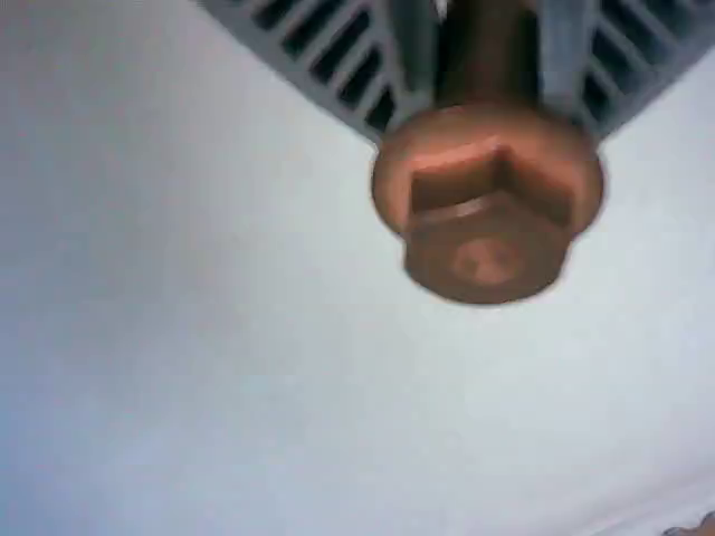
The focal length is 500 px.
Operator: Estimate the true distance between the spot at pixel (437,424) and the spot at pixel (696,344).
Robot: 16.6 cm
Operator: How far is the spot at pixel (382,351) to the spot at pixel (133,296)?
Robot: 17.2 cm
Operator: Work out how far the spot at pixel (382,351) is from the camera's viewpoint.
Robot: 32.4 cm
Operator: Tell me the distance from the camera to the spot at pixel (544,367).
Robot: 31.2 cm
